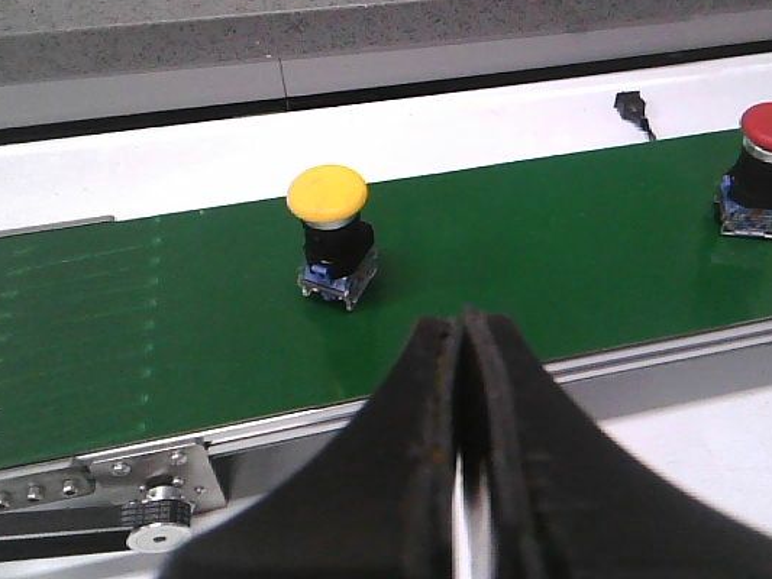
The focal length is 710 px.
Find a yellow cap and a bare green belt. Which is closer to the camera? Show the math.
Yellow cap: at (329, 194), depth ≈ 33.6 cm
Bare green belt: at (168, 324), depth ≈ 37.1 cm
Depths: 33.6 < 37.1
Closer to the camera: yellow cap
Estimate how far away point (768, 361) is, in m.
0.437
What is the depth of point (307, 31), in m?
0.558
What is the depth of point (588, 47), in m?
0.645
